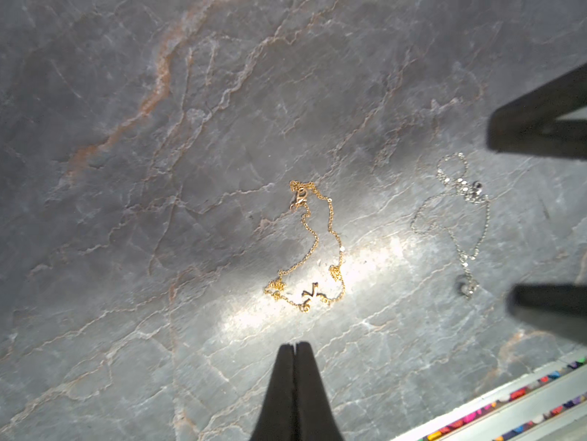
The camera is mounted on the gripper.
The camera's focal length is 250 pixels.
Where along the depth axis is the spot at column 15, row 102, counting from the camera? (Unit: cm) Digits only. 13.0
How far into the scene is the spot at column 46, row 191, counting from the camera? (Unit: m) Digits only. 0.137
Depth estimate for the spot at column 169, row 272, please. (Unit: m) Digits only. 0.150
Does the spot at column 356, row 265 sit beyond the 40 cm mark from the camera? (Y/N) N
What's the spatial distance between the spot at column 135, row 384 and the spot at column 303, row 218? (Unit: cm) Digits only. 14.7
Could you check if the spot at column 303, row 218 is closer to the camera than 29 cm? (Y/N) Y
